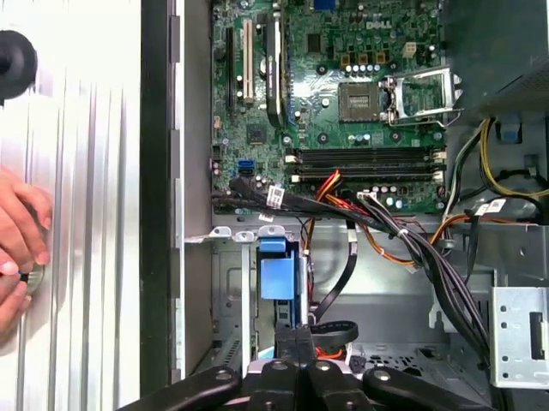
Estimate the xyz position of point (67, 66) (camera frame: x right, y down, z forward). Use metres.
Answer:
(-0.248, -0.173, 0.407)

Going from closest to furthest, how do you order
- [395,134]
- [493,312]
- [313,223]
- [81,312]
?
[493,312]
[313,223]
[395,134]
[81,312]

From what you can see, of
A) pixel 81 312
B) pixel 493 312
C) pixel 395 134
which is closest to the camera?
pixel 493 312

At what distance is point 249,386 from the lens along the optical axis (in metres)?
0.105

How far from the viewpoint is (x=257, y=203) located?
0.993 feet

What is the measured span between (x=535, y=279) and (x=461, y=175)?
0.161 meters

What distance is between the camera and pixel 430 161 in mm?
344

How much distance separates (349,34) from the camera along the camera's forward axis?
0.359 m

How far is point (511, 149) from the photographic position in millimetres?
353

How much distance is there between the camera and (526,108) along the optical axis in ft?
1.003

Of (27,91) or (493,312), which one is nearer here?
(493,312)

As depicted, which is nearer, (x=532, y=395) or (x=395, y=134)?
(x=532, y=395)

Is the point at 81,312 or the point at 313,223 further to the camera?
the point at 81,312

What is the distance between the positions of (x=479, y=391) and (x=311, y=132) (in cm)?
27.6

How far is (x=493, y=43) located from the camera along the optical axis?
0.271m

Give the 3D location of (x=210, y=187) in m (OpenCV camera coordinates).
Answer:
(-0.067, -0.024, 0.366)

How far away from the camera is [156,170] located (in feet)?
0.694

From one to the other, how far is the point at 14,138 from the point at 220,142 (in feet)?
0.856

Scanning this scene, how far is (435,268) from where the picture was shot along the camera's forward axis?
26.7cm

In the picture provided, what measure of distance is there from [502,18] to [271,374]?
1.011 feet

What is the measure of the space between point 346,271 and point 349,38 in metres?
0.244

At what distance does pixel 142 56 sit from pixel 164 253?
125 millimetres

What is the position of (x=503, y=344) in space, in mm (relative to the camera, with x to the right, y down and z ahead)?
(139, 82, 204)
